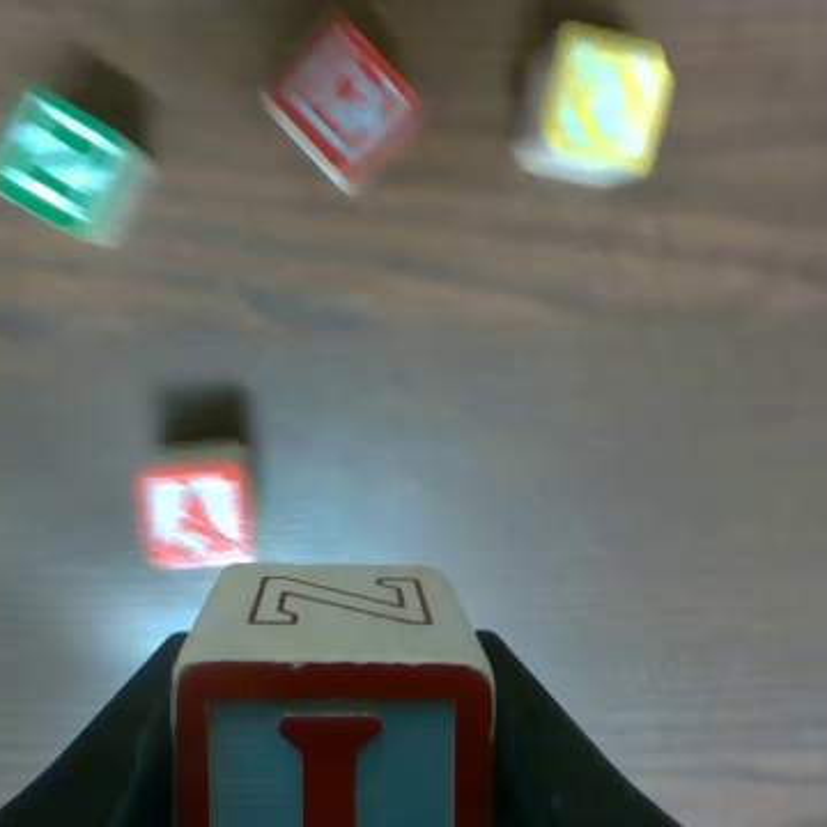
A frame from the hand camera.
Tell me if the cube at x=341, y=99 would slide into a 0.02m opening without touching the sides. (yes/no) Answer: No
